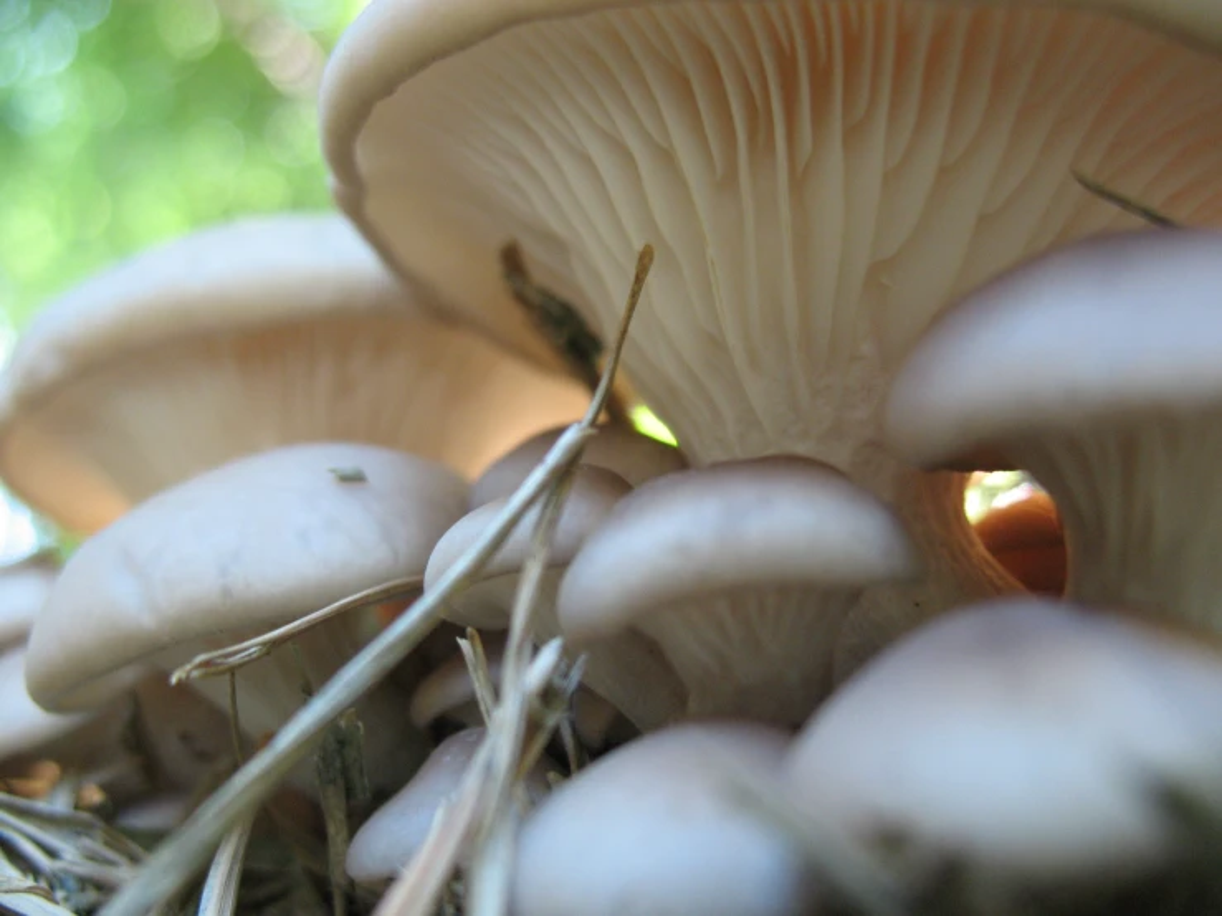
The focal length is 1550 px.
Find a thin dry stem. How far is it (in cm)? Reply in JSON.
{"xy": [290, 632], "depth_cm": 12.6}
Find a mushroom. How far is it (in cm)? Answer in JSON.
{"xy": [248, 582], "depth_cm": 12.4}
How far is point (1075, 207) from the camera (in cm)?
12.3
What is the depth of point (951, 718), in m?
0.092
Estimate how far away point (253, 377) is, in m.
0.171
